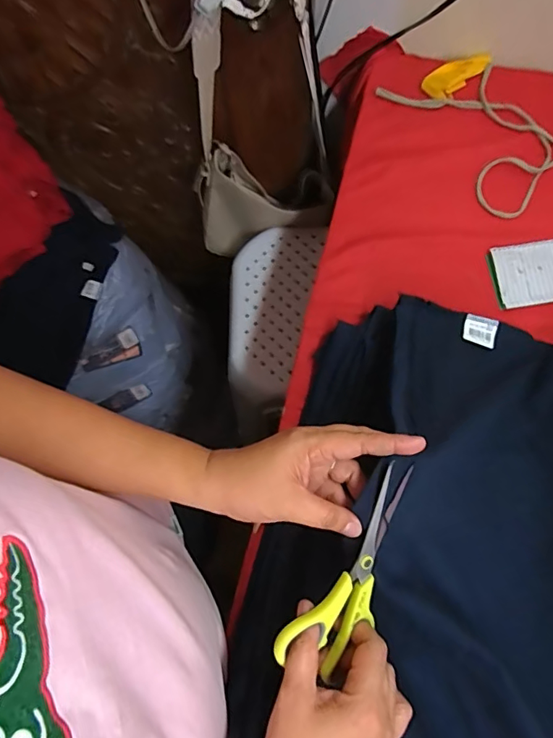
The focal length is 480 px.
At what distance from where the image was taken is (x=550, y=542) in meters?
0.408

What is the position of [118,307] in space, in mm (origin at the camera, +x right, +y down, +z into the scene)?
(-314, -120, 991)

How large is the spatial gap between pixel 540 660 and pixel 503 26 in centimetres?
77.9

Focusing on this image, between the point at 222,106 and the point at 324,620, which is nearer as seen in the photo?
the point at 324,620

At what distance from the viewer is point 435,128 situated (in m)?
0.695

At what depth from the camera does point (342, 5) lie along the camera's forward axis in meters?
0.741

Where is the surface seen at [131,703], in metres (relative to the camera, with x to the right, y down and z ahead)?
(-0.080, 0.185, 0.262)

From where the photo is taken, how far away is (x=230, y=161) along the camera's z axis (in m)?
0.865

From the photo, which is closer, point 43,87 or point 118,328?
point 43,87

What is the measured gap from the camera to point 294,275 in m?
0.875

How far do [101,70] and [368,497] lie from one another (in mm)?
794

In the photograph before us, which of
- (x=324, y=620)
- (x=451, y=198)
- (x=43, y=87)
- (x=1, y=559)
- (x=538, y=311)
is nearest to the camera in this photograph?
(x=1, y=559)

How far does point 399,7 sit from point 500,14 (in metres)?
0.140

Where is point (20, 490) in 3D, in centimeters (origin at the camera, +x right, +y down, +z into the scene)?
(-13.5, 6.5, 26.0)

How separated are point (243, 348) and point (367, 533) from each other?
0.516 metres

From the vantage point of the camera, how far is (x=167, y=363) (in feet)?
3.698

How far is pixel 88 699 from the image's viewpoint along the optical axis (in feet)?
0.760

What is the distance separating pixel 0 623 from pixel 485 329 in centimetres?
48.4

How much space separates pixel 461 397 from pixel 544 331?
0.202 metres

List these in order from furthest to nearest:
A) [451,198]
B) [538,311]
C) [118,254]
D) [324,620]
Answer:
[118,254] → [451,198] → [538,311] → [324,620]

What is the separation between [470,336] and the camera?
1.672ft

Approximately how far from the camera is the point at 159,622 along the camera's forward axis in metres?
0.315

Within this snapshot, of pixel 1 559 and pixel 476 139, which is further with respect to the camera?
pixel 476 139
